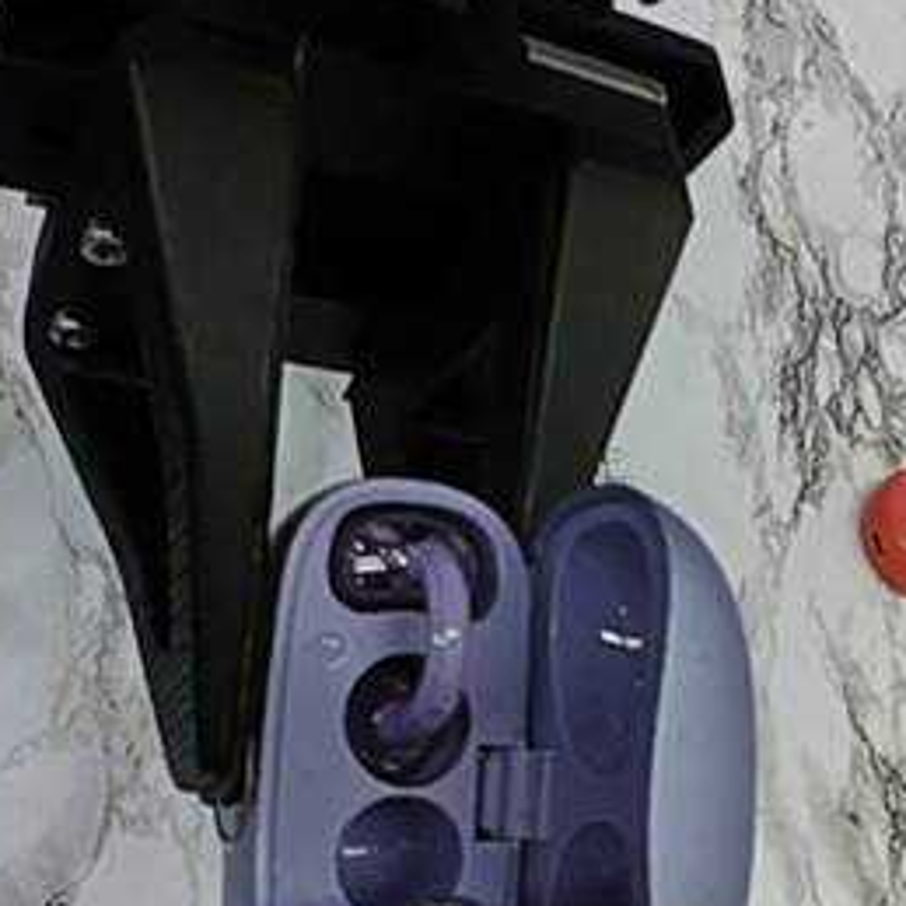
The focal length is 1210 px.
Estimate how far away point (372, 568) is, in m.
0.119
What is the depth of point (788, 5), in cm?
57.7
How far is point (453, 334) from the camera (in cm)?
16.0
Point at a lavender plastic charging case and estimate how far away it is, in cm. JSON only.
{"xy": [592, 799], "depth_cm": 10.9}
